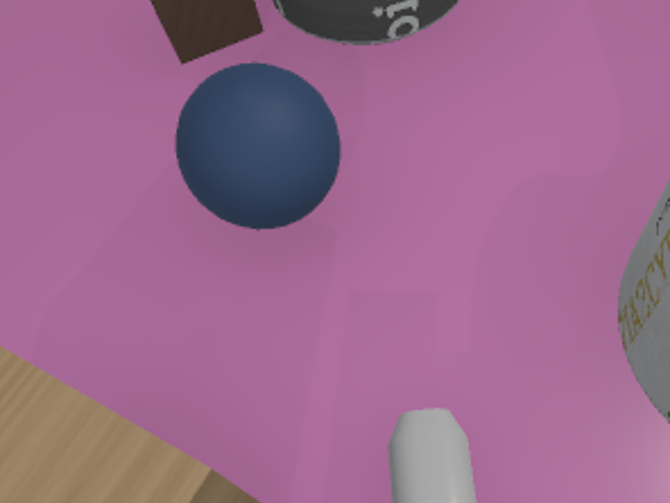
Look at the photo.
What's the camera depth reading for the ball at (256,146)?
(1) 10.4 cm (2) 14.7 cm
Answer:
(2)
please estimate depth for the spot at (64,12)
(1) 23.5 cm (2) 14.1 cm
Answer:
(1)
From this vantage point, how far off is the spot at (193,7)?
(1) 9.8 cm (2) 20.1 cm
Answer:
(2)
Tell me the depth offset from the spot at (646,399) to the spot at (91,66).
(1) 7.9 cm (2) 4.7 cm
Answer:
(1)
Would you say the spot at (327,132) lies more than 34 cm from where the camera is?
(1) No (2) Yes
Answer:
(1)
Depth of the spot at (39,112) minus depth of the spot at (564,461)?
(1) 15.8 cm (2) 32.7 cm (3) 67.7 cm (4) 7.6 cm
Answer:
(4)
